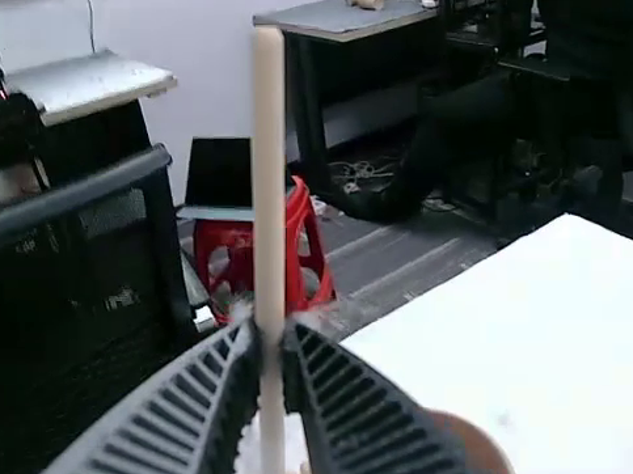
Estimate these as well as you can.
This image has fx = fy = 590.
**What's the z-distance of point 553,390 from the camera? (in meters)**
Around 0.477 meters

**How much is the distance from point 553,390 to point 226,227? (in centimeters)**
Around 73.6 centimeters

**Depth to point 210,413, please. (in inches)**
Around 4.0 inches

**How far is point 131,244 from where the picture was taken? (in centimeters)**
Around 57.6 centimeters

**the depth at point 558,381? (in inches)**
Around 19.0 inches

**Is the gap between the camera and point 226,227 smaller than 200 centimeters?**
Yes

